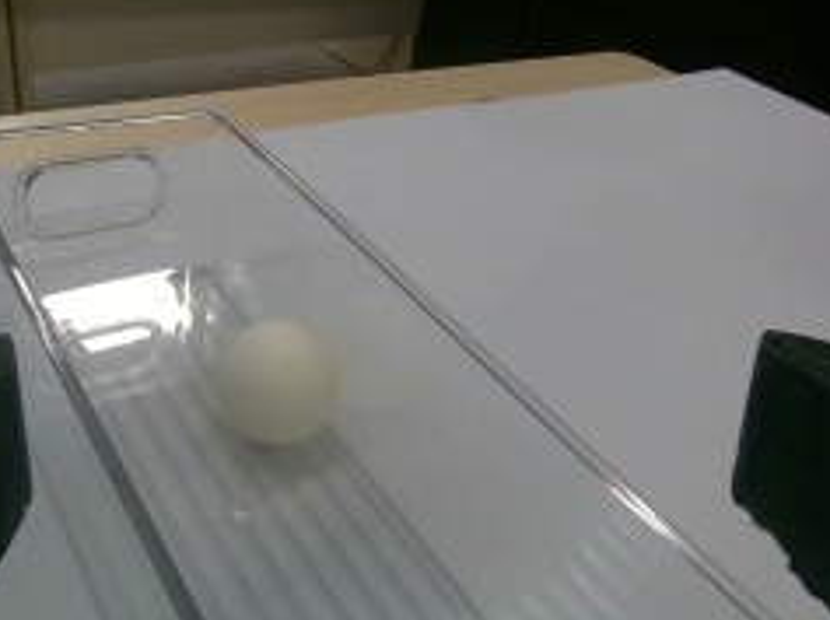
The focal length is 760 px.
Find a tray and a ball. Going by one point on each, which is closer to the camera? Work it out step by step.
Tray: pixel (544, 422), depth ≈ 18.1 cm
Ball: pixel (274, 380), depth ≈ 23.2 cm
Comparison: 18.1 < 23.2
Closer: tray
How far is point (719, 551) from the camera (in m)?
0.251
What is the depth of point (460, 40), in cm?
148.9
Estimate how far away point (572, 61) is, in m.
0.692
